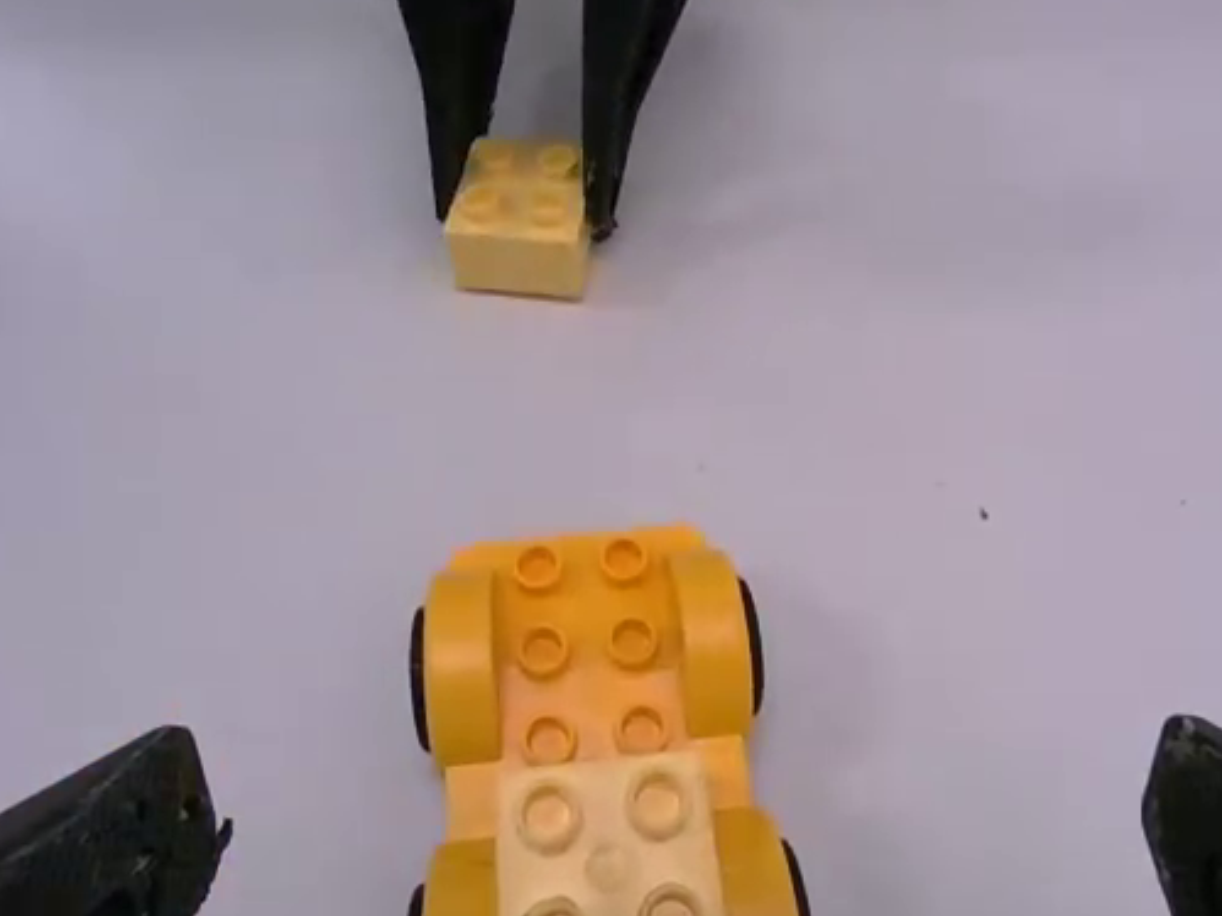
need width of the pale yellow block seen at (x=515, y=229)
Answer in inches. About 1.3 in
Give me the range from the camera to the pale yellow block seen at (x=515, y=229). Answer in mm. About 226 mm
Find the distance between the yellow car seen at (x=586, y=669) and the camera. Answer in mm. About 169 mm
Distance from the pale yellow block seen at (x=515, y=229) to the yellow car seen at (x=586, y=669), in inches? About 4.3 in
